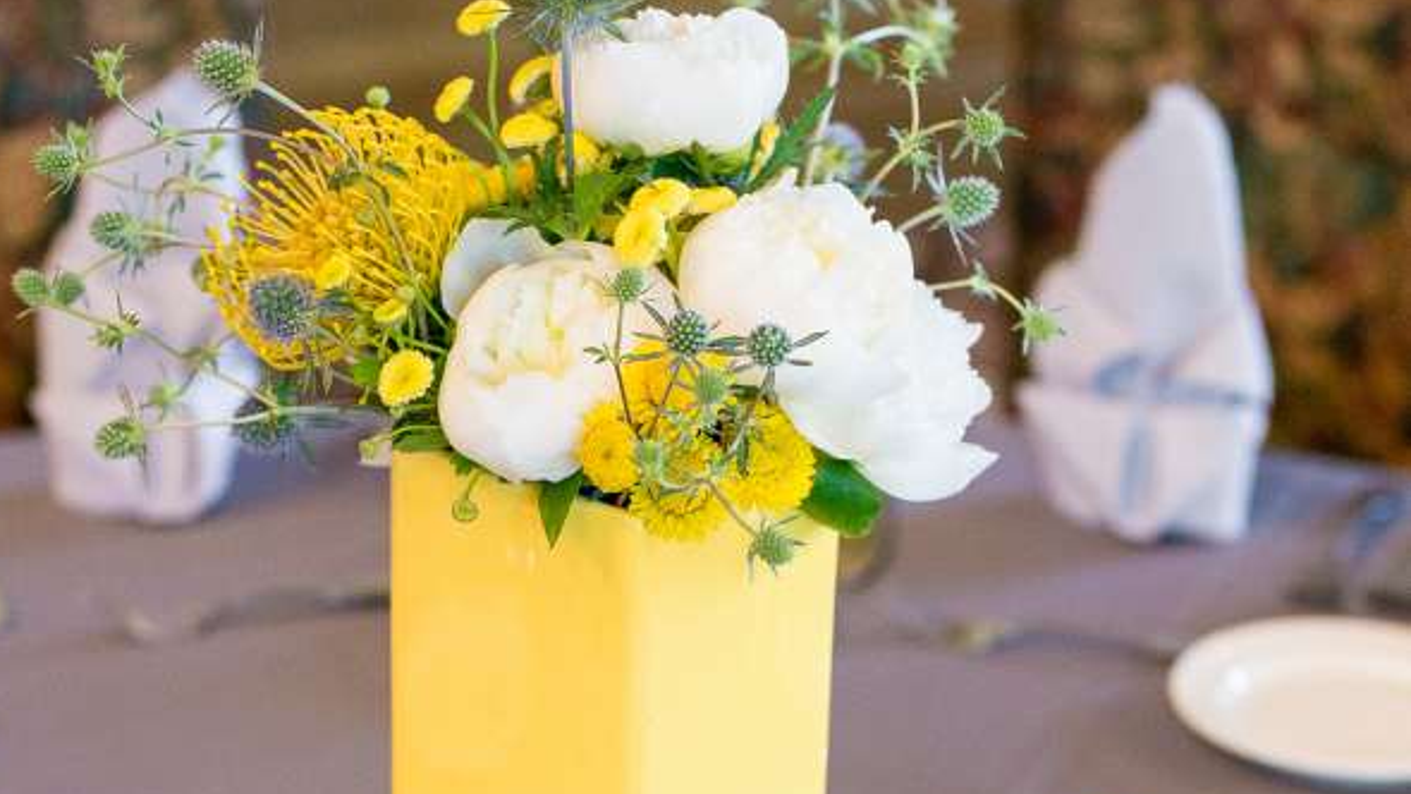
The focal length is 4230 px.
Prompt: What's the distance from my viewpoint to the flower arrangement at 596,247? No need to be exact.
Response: approximately 46 inches

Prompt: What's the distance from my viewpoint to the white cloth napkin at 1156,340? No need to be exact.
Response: approximately 73 inches

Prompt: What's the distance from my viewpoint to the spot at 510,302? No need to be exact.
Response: approximately 45 inches

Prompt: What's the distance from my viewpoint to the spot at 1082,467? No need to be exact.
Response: approximately 73 inches

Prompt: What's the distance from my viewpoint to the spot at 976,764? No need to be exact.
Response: approximately 64 inches

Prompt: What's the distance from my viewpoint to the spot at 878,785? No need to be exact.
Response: approximately 63 inches

